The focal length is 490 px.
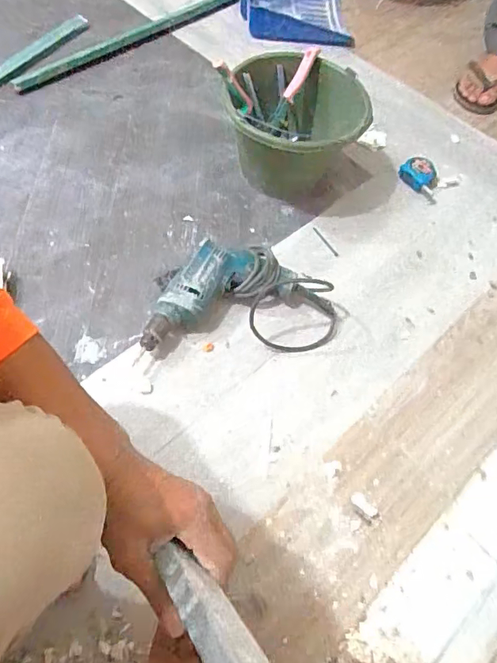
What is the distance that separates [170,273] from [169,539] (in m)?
0.480

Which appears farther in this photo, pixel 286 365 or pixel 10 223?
pixel 10 223

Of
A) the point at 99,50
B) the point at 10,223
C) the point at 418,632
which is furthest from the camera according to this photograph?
the point at 99,50

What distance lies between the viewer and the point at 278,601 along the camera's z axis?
61.0cm

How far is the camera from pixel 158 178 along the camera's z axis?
930 millimetres

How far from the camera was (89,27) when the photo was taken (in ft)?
3.696

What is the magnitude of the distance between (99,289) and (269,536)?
44.3cm

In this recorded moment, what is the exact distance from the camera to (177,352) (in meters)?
0.749

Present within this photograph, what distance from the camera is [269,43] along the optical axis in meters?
1.151

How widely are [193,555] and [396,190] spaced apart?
2.590ft

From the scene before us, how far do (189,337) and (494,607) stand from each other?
50.6 cm

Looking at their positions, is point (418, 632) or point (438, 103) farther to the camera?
point (438, 103)

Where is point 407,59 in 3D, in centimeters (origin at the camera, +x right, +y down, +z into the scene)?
(38.8, -67.4, 121.3)

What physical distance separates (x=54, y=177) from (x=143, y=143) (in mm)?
197

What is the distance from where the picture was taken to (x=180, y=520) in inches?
15.21

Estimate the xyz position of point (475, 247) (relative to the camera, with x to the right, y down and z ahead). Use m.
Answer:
(0.403, -0.155, 0.911)

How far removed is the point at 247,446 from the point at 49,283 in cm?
40.6

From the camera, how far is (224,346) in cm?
76.2

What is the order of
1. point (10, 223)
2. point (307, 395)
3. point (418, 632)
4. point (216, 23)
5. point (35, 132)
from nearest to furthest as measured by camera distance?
point (418, 632), point (307, 395), point (10, 223), point (35, 132), point (216, 23)

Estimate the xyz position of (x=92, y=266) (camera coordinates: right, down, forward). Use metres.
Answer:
(-0.264, -0.111, 0.804)

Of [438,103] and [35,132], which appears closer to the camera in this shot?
[35,132]

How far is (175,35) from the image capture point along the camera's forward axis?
1.143 meters

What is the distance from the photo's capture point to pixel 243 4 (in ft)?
3.928
